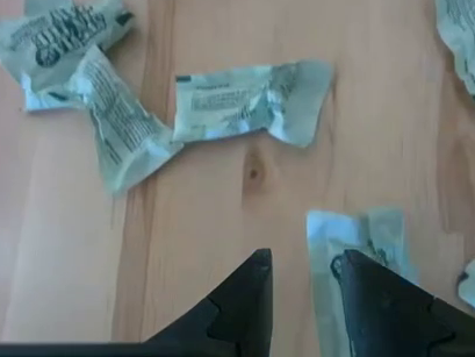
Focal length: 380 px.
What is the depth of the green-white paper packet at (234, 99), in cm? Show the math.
Physical span ~ 5.2 cm
Edge pixels: (177, 97), (321, 104)
Span in the image = sqrt((321 - 177)**2 + (104 - 97)**2) = 144 px
Depth = focal length * physical span / span in the image = 380 * 5.2 / 144 = 13.7 cm
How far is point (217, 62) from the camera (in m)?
0.143
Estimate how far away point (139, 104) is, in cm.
13.9
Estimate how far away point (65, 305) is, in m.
0.133
